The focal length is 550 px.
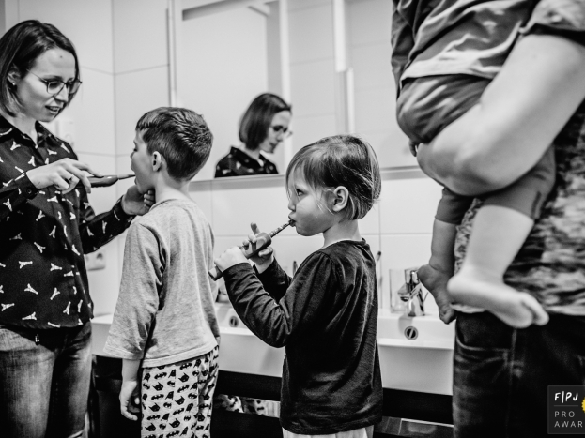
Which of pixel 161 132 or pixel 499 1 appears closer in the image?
pixel 499 1

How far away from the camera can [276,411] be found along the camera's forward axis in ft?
5.12

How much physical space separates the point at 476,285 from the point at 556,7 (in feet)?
0.71

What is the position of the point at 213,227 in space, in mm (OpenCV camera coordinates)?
(-272, 29, 1882)

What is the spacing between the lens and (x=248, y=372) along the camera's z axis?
135 cm

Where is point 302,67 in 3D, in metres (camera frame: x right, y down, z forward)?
(0.03, -0.49, 1.76)

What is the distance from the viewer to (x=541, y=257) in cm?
45

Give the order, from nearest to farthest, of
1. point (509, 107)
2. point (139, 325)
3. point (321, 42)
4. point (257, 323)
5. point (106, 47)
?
point (509, 107), point (257, 323), point (139, 325), point (321, 42), point (106, 47)

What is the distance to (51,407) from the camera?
48.2 inches

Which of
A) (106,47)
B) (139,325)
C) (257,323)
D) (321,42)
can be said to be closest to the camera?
(257,323)

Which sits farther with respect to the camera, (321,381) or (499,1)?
(321,381)

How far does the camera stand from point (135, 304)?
3.70ft

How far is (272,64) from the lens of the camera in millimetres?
1806

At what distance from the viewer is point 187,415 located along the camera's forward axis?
115cm

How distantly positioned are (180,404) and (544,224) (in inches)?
35.6

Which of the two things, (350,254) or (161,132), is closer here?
(350,254)

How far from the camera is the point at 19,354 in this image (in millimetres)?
1127

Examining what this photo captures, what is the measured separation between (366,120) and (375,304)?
781 mm

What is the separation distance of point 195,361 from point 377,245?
679 millimetres

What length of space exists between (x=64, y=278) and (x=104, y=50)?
3.71 feet

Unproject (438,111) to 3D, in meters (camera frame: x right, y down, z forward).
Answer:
(0.12, -0.09, 0.47)

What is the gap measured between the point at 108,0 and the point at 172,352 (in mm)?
1505

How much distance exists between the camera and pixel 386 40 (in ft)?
5.47
